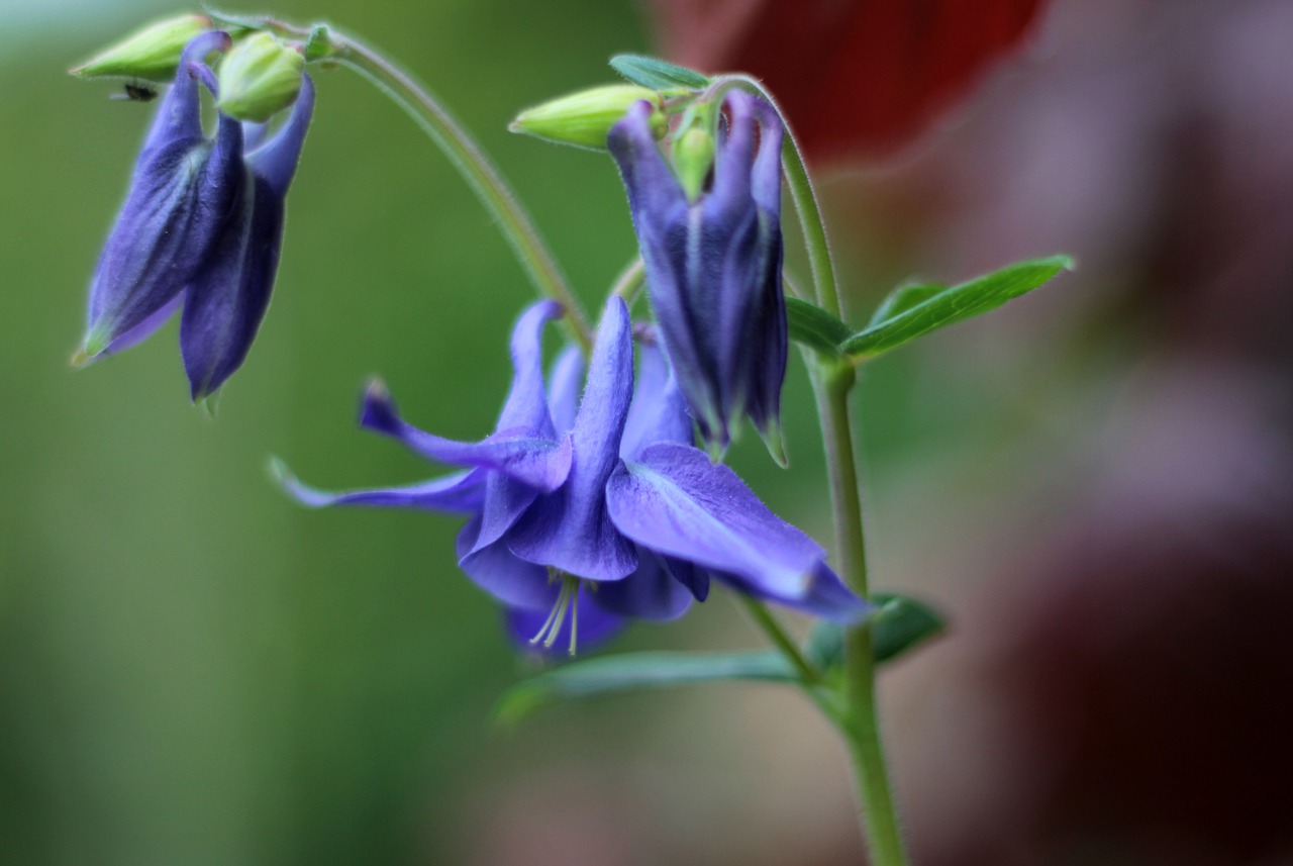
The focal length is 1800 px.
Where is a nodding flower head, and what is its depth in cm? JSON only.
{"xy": [598, 499], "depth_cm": 16.5}
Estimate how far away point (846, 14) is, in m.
0.24
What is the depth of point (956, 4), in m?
0.23
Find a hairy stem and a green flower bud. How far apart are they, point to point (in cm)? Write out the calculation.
Hairy stem: at (463, 163), depth ≈ 19.2 cm
Green flower bud: at (589, 115), depth ≈ 15.9 cm
Gap in the image plane ≈ 1.5 cm
Depth gap = 19.2 − 15.9 = 3.3 cm
Straight-line distance = √(gap in the image plane² + depth gap²) = √(1.5² + 3.3²) = 3.6 cm
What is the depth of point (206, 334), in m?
0.17
